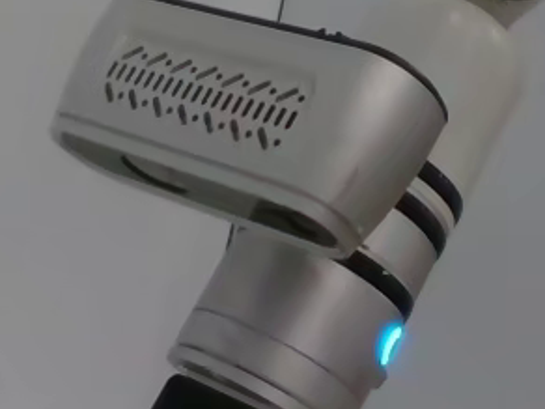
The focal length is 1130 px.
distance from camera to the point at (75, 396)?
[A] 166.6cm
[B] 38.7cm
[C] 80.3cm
C

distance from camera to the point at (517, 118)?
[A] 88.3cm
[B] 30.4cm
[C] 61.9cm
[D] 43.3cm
A

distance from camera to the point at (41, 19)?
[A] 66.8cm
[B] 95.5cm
A

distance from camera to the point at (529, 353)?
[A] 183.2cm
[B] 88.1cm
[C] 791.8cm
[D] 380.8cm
B

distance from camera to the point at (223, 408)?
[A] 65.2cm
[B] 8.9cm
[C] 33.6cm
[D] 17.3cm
C

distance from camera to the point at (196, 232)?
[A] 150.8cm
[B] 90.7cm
B

